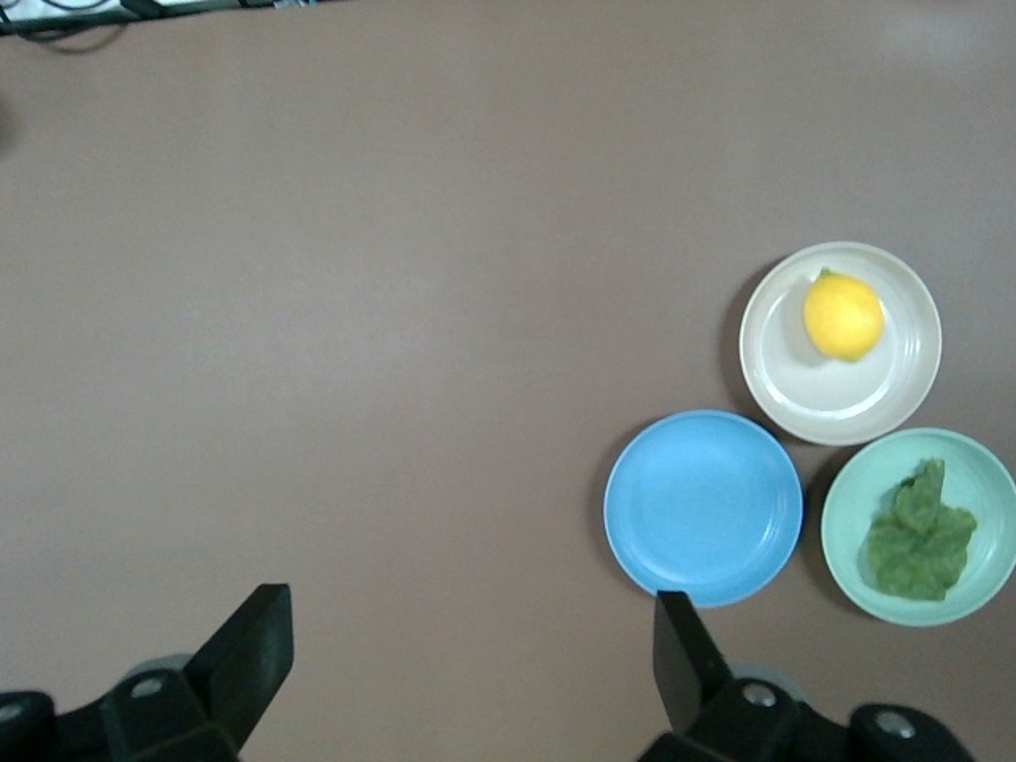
### Could you tell me whether the lemon located at (845, 321) would fit into a gap 13 cm wide?
Yes

### Depth estimate for the lemon located at (845, 321), please. Give it in cm. Leave out the unit.
56.8

